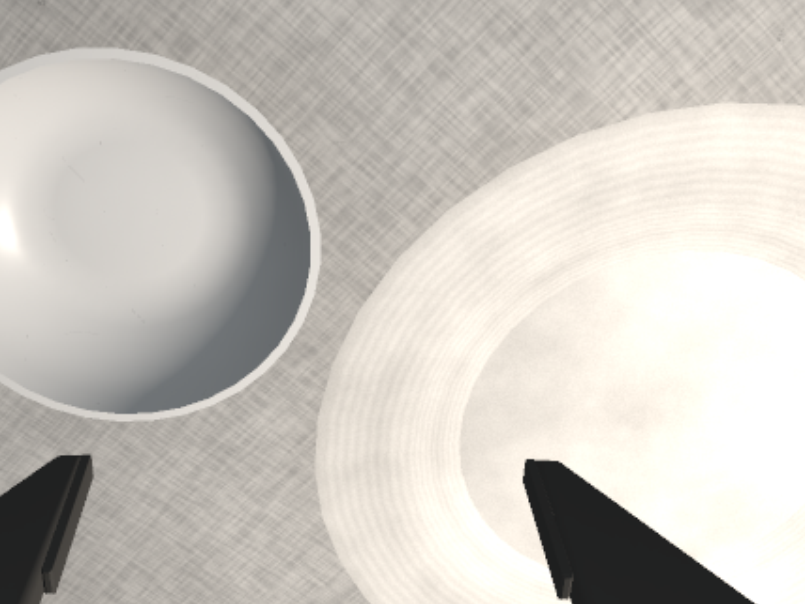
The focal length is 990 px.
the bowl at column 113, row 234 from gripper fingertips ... 20.9 centimeters
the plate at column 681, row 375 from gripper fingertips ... 26.7 centimeters
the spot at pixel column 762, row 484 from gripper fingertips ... 31.5 centimeters
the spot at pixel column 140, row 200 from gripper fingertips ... 20.4 centimeters
